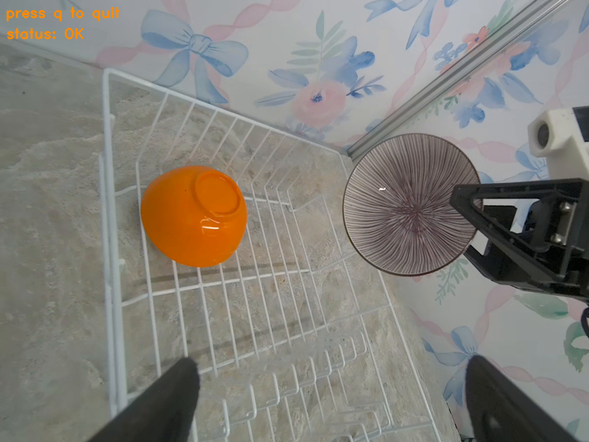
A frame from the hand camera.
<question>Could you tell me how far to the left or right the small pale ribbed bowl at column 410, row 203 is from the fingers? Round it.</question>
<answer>right by 3in</answer>
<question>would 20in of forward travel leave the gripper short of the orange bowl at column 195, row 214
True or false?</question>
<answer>false</answer>
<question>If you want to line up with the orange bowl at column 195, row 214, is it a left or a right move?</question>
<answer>left</answer>
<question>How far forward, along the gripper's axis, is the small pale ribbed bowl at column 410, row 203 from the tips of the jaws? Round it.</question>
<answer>roughly 7in</answer>
